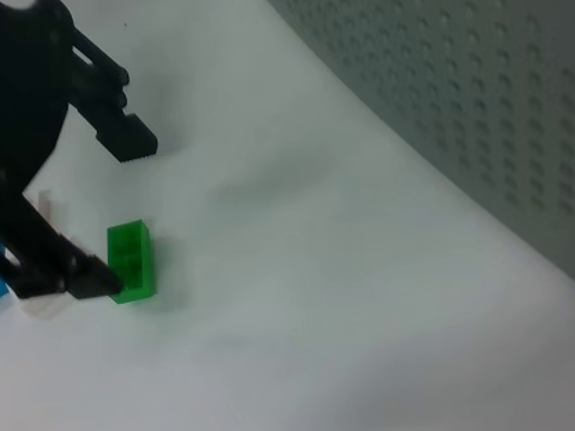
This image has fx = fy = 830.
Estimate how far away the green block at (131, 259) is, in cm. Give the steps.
True span ≈ 3.3 cm
Opposite edges: (127, 222), (136, 301)
Span in pixels = √((136 − 127)² + (301 − 222)²) = 80 px
Distance from the camera = focal length × true span / span in pixels = 830 × 3.3 / 80 = 34.2 cm
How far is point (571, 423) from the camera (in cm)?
26.2
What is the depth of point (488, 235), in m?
0.300
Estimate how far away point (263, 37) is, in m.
0.383
